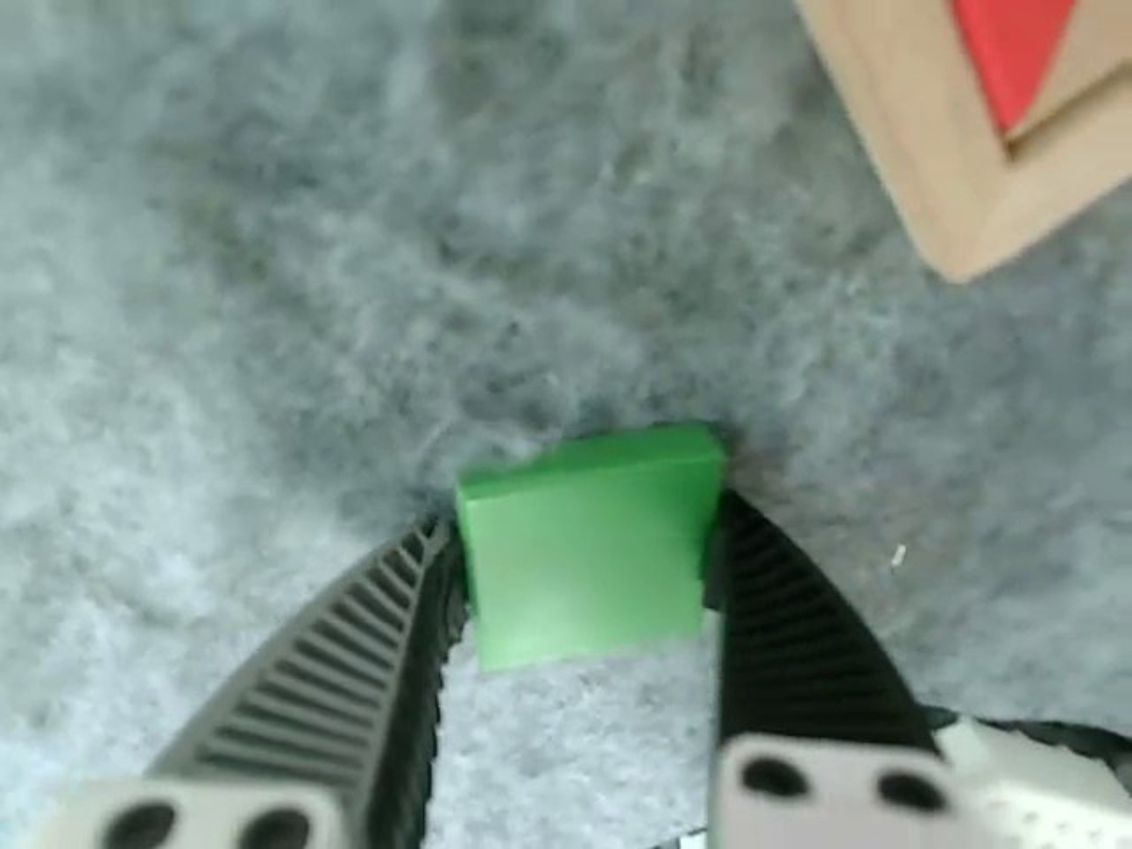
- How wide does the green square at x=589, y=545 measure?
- roughly 4 cm
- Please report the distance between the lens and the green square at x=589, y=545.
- Estimated at 11 cm.
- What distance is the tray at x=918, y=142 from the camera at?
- That's 8 cm.
